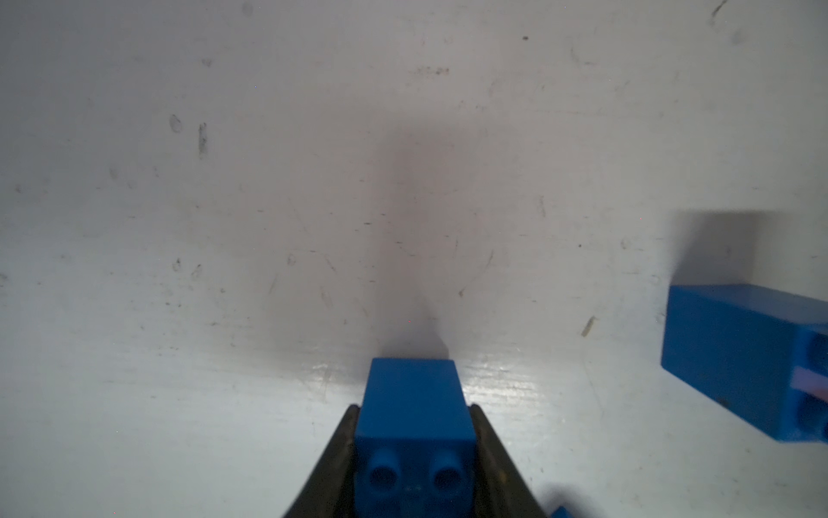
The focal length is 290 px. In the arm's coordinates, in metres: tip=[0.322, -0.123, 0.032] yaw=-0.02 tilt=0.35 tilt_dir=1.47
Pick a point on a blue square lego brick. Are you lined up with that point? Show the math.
Blue square lego brick: pixel (415, 439)
Going straight down, the gripper lands at: (412, 417)
Offset right in the picture ≈ 0.000 m
Offset up in the picture ≈ 0.009 m, after correcting for the viewing angle (in raw pixels, the point is below the landing spot)
Picture right, in the arm's axes = (cos(yaw), sin(yaw)) = (cos(-0.02), sin(-0.02)) = (1.000, -0.020)
Picture up, in the arm's axes = (-sin(yaw), cos(yaw)) = (0.020, 1.000)
Move = offset right × picture right + offset up × picture up = 0.000 × (1.000, -0.020) + 0.009 × (0.020, 1.000) = (0.000, 0.009) m
Goal = tip + move = (0.322, -0.123) + (0.000, 0.009) = (0.322, -0.114) m
Length of the move = √(0.000² + 0.009²) = 0.009 m
Lined up (within 0.02 m)? 0.009 < 0.02, so yes
